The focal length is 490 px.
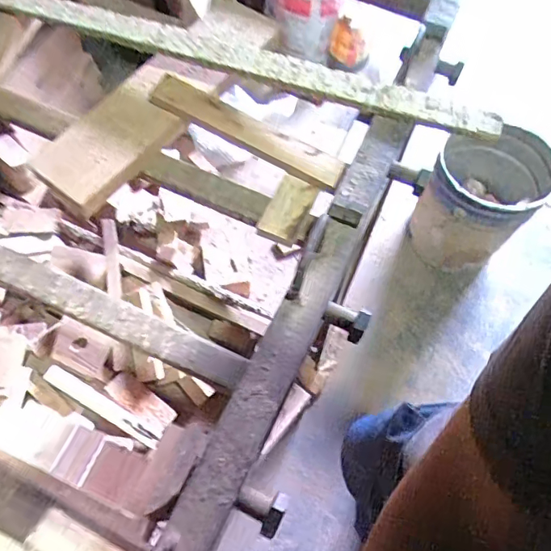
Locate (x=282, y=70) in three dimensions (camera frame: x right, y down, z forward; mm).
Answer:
(10, -309, 744)

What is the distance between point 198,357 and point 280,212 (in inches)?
9.45

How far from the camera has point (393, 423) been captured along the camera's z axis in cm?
65.4

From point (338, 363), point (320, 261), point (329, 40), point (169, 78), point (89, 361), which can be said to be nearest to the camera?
point (320, 261)

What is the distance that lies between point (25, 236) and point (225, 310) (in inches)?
22.80

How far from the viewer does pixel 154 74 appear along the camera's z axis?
82.9 cm

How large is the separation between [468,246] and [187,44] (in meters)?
0.869

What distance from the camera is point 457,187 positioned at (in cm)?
117.9

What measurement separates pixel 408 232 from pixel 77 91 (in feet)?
3.624

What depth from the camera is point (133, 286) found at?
131.2cm

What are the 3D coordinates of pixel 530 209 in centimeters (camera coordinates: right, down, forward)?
(60.1, -15.5, 116.2)

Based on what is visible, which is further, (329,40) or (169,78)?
(329,40)

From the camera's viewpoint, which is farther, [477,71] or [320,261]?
[477,71]

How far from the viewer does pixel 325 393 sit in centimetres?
138.8

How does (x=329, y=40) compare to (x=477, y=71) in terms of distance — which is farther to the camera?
(x=329, y=40)

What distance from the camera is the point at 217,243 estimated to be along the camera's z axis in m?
1.392

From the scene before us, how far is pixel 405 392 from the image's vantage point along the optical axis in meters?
1.393

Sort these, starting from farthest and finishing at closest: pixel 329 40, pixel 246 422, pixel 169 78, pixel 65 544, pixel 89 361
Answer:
pixel 329 40, pixel 89 361, pixel 169 78, pixel 246 422, pixel 65 544

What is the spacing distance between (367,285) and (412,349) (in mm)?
238

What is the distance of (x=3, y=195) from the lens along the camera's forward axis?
4.462ft

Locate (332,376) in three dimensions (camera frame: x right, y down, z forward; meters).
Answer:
(0.159, 0.283, 1.377)

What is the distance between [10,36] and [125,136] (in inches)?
12.94

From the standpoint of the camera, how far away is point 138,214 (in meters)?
1.328
